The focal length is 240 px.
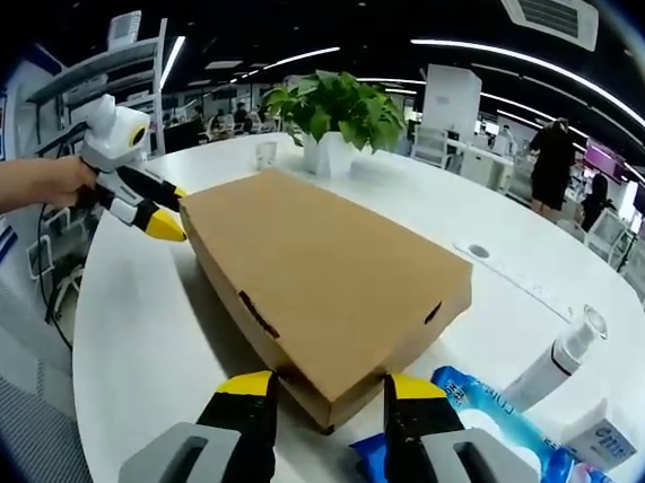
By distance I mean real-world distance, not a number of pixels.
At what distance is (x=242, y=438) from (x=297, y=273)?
0.10 metres

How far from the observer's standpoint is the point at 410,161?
948mm

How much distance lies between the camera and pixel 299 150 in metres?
0.98

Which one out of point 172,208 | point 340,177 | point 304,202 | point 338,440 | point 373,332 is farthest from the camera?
point 340,177

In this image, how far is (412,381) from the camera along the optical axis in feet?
0.29

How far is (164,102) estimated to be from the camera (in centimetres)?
459.7

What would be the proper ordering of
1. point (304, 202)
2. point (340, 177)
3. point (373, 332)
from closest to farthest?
point (373, 332) → point (304, 202) → point (340, 177)

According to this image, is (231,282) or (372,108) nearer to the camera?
(231,282)

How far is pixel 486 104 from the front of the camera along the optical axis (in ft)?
13.97

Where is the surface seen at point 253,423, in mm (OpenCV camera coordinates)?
(-24, 61, 61)

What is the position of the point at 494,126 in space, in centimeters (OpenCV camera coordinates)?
(401.8, -286.4, 413.3)

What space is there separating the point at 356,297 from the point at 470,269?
0.308ft

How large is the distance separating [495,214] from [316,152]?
0.52m

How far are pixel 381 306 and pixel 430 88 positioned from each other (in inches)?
235.22

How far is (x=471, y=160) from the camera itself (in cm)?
242.4

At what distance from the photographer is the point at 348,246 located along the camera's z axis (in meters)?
0.17

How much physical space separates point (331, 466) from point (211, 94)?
23.901 feet

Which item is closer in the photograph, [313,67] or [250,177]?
[250,177]

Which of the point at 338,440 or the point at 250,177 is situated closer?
the point at 338,440

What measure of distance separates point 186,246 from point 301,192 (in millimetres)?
218

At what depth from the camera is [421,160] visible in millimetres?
2892

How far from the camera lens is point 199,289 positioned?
25.6 centimetres

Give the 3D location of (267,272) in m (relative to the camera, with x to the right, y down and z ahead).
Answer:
(-0.033, 0.018, 0.141)
